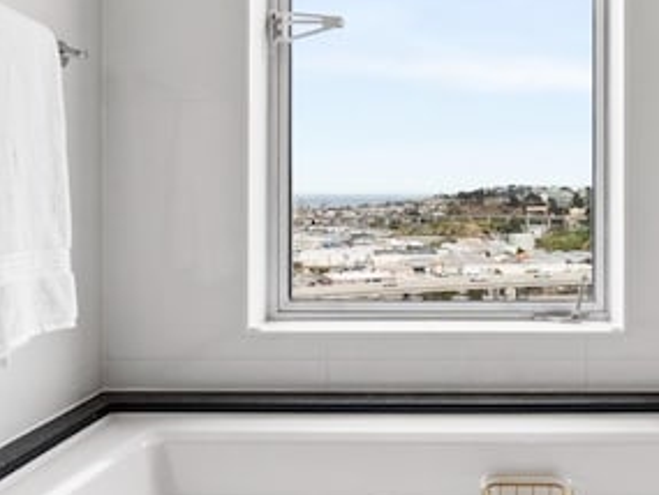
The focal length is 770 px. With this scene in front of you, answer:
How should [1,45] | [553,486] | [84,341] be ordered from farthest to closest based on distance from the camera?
[84,341] → [553,486] → [1,45]

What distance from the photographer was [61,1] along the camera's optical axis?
155 centimetres

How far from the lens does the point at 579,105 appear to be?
176 centimetres

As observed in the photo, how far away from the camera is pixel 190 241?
1.74 m

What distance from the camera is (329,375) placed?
1719mm

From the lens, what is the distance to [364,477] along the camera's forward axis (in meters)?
1.51

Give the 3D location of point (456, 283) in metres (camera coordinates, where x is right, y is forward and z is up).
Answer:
(0.31, 1.87, -0.09)

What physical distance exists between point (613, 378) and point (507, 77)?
728mm

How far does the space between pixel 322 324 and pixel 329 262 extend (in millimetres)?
176

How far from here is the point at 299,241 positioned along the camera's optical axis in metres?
1.90

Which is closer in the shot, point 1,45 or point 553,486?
point 1,45

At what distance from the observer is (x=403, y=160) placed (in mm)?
1847

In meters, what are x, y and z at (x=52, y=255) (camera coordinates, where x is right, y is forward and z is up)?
(-0.43, 1.29, -0.01)

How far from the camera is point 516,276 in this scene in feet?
6.05

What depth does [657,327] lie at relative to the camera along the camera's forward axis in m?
1.59

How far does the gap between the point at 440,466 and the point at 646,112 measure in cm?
84

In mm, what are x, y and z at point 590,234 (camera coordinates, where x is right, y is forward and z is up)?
(627, 1786, 30)

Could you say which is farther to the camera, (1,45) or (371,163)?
(371,163)

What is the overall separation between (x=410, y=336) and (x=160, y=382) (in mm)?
550

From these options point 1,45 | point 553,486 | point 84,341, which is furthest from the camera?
point 84,341

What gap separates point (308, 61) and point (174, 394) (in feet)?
2.65

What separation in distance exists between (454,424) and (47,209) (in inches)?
32.7
